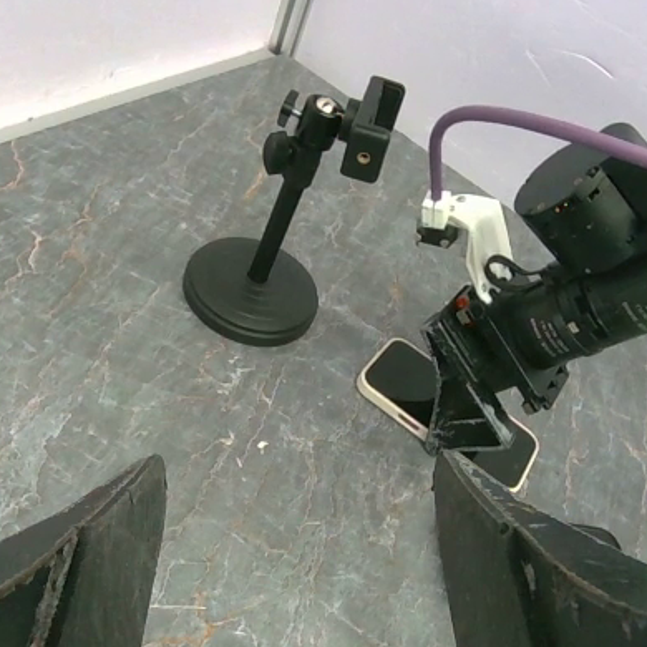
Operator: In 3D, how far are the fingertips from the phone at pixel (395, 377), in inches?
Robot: 15
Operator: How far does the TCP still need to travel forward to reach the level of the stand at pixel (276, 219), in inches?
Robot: 13
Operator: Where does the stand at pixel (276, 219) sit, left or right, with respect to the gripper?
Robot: left
